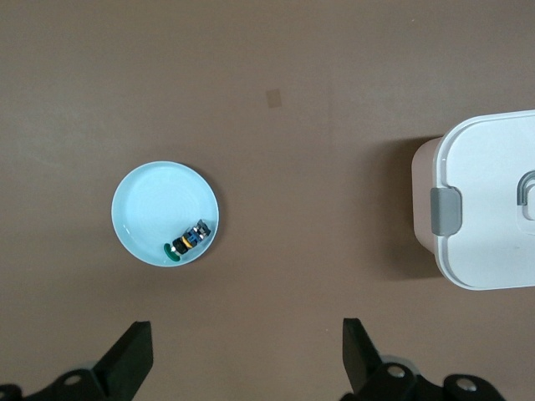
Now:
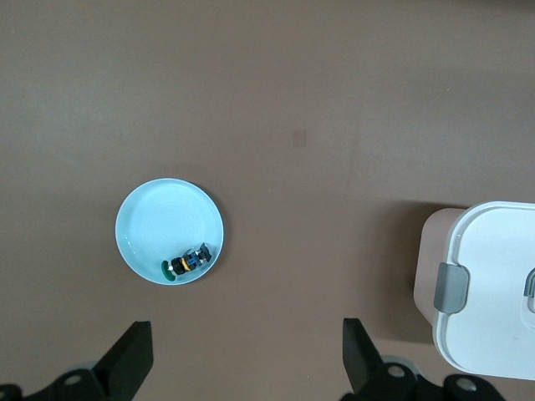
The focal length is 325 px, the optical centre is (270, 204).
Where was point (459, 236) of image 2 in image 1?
[444, 159]
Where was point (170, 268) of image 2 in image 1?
[173, 249]
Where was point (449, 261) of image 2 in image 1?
[439, 185]
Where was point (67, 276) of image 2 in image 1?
[76, 277]
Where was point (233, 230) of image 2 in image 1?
[227, 202]
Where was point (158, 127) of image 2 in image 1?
[133, 113]
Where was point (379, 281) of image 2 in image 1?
[379, 224]
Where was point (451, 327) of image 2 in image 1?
[452, 249]
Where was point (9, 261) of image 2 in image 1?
[17, 272]
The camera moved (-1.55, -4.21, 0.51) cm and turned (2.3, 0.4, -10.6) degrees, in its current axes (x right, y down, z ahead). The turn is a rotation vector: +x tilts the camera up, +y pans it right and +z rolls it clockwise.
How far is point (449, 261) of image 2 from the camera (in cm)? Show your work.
Same point in image 1: (439, 185)
Lens distortion: small
With the camera's turn undone = (439, 185) rotated by (-2.3, -0.4, 10.6) degrees = (436, 229)
Shift in y = 229 - 261 = -32 px
Pixels from centre = 229 - 204 = 25 px
Depth = (focal length * move down - pixels from centre * move ahead) / shift = (325 * (-4.21) - 25 * 0.51) / (-32) = (-1368.25 - 12.75) / (-32) = -1381 / (-32) = 43.2 cm
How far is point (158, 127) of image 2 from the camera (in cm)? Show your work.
Same point in image 1: (133, 113)
Lens distortion: small
With the camera's turn undone = (133, 113) rotated by (-2.3, -0.4, 10.6) degrees = (150, 103)
Shift in y = 103 - 127 = -24 px
Pixels from centre = 103 - 204 = -101 px
Depth = (focal length * move down - pixels from centre * move ahead) / shift = (325 * (-4.21) - (-101) * 0.51) / (-24) = (-1368.25 - (-51.51)) / (-24) = -1316.74 / (-24) = 54.9 cm
